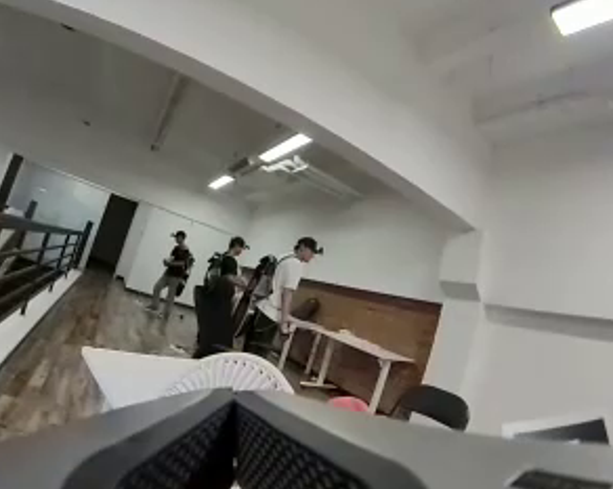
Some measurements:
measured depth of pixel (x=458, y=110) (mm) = 2806
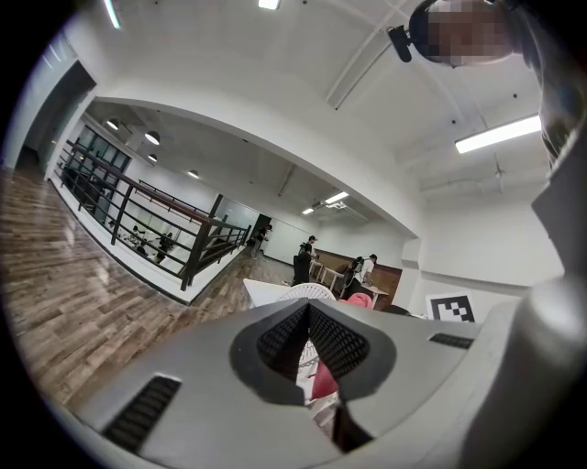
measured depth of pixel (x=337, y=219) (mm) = 5933
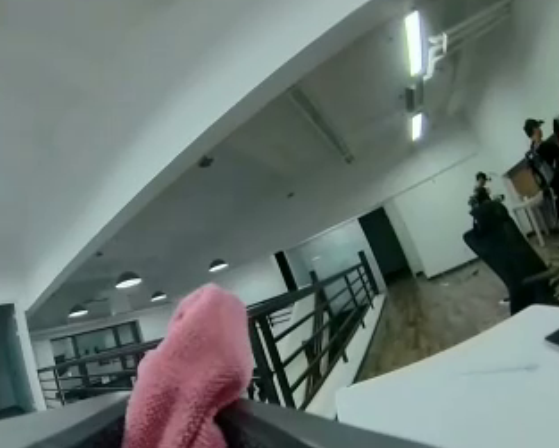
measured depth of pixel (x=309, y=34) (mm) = 1376
